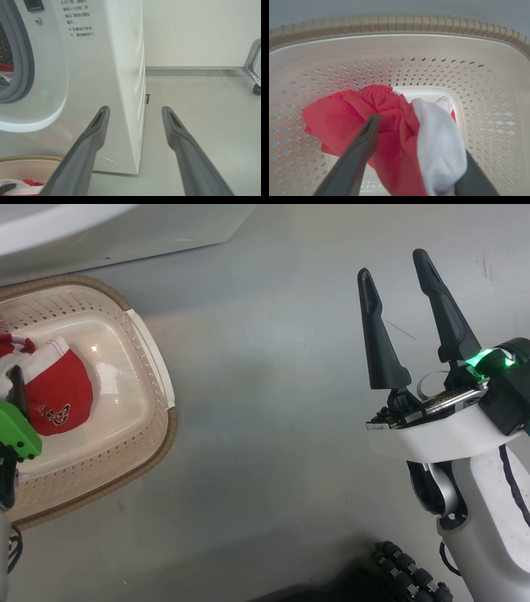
Q1. Next: depth of point <310, 185> minus depth of point <273, 189>.
[1] 1.7 in [2] 0.5 in [3] 3.1 in [4] 0.9 in
A1. 1

Q2. Can you tell me which is farther away, point <275, 40> or point <498, 90>?
[1] point <275, 40> [2] point <498, 90>
A2. 2

Q3. quick check: point <512, 86> or point <302, 138> closer to cam?
[1] point <302, 138> [2] point <512, 86>
A3. 2

Q4. How far away from the viewer does point <272, 92> sit?
[1] 5.4 in [2] 11.2 in [3] 23.2 in [4] 47.9 in
A4. 1

Q5. Estimate the distance that separates point <310, 185> and point <273, 189>.
[1] 3.5 in [2] 1.9 in
A5. 2

